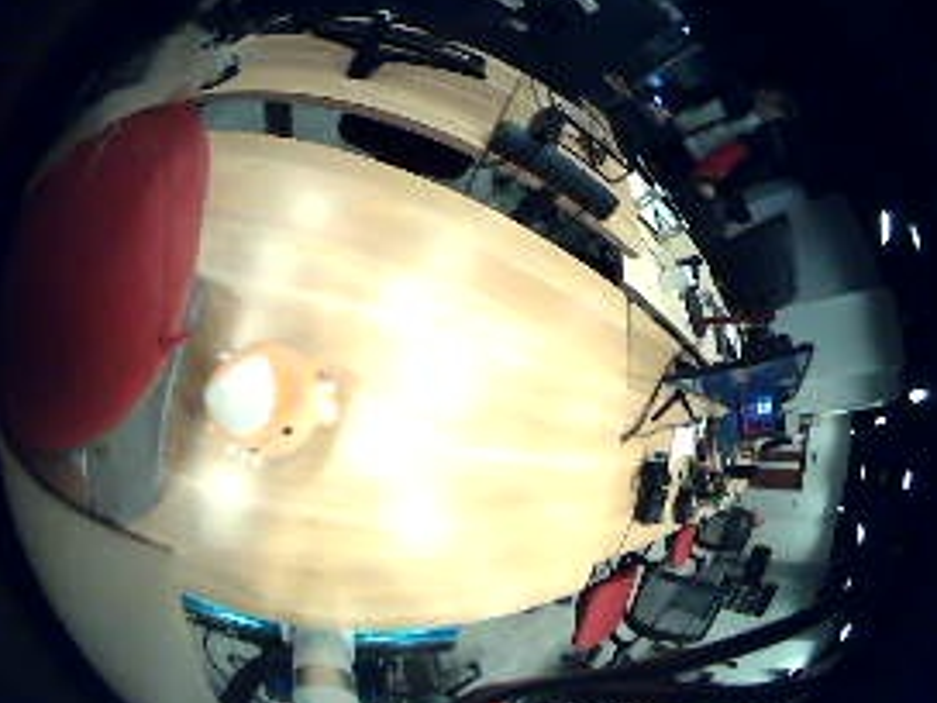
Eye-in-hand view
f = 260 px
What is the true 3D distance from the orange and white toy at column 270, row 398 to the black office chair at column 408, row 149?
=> 81.4 centimetres
